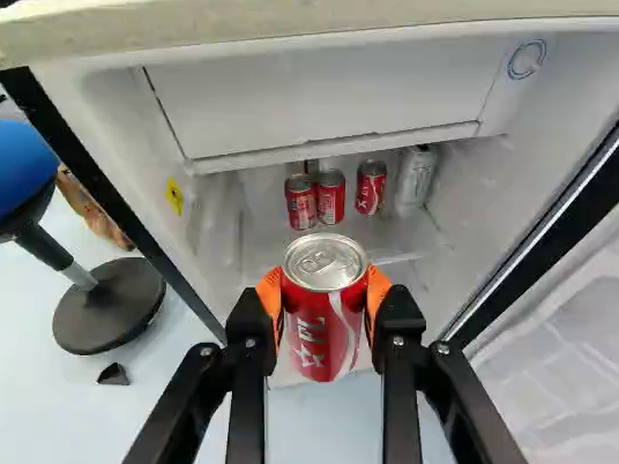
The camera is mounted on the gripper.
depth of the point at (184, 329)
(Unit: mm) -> 829 millimeters
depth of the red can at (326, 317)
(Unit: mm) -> 169 millimeters
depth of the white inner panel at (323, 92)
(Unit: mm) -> 250 millimeters
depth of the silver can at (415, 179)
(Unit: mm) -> 487 millimeters
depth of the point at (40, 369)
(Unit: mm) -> 780 millimeters
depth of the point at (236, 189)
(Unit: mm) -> 556 millimeters
